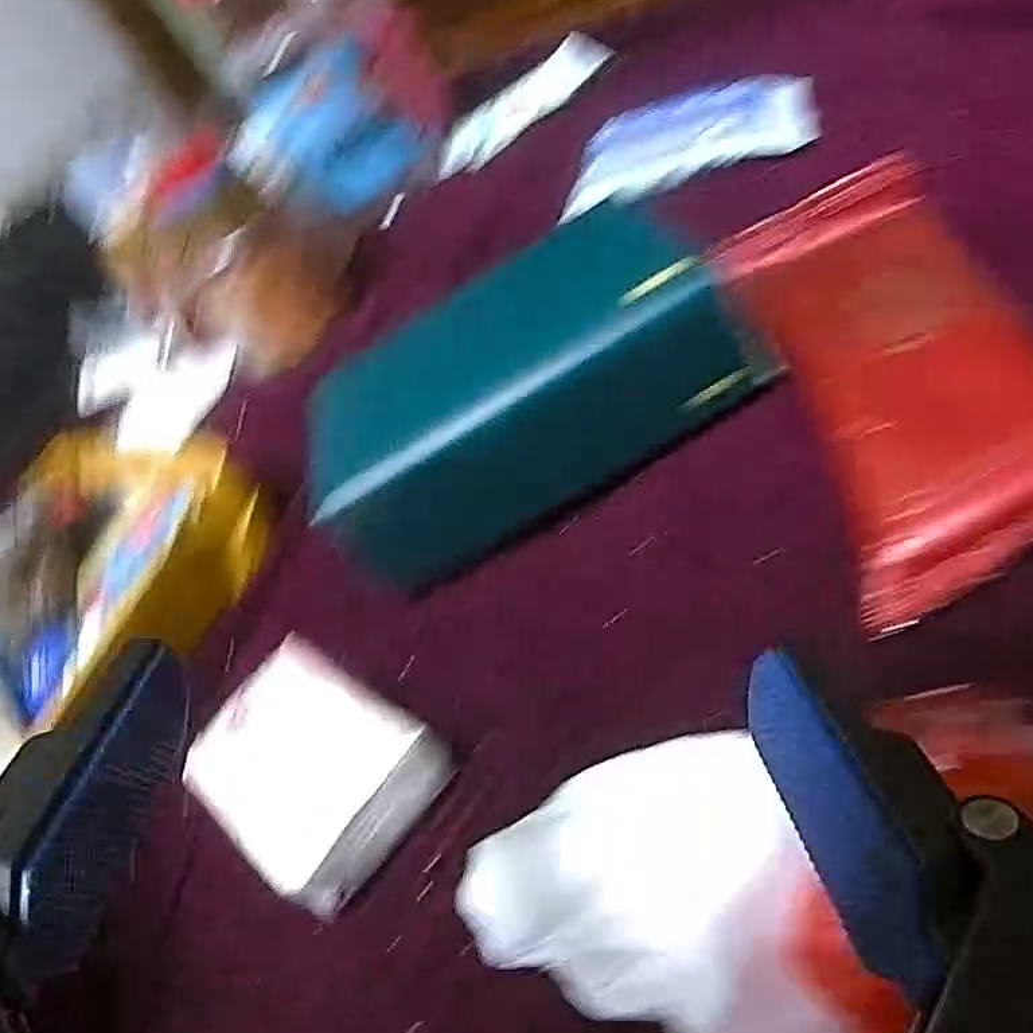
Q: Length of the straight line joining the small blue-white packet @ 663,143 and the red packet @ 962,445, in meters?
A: 0.274m
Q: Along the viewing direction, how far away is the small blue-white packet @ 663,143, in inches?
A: 15.9in
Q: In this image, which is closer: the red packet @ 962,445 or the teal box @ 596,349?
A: the red packet
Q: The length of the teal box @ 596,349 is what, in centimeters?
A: 14.2cm
